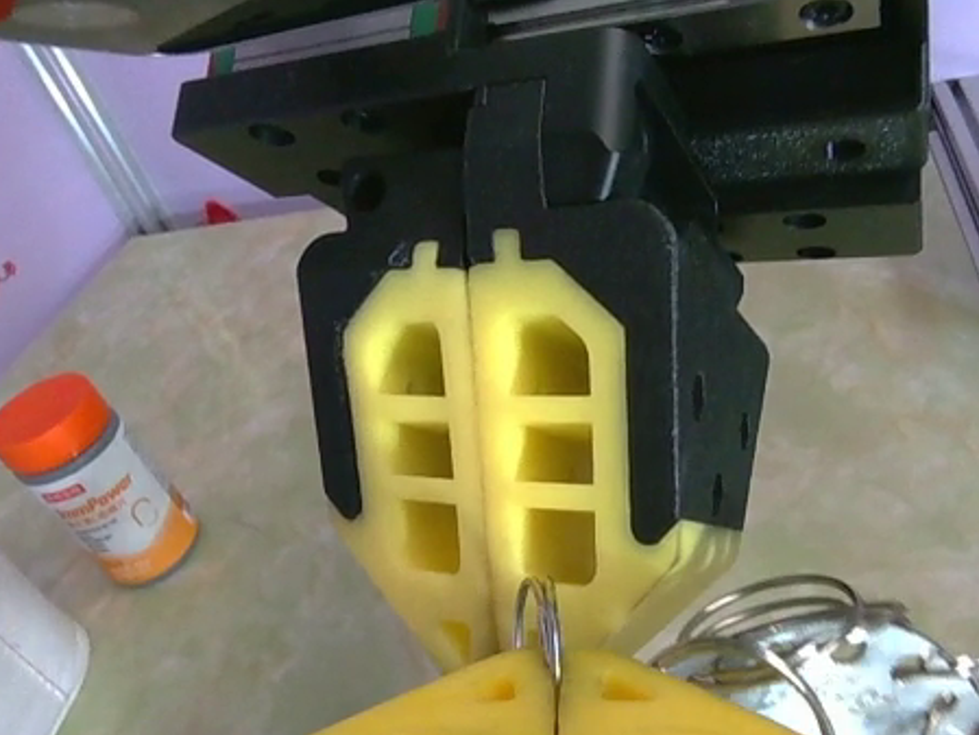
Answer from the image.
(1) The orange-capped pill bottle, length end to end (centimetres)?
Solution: It's 11.4 cm long.
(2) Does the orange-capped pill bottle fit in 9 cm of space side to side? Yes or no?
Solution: yes
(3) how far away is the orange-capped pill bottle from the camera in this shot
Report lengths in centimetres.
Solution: 38.9 cm.
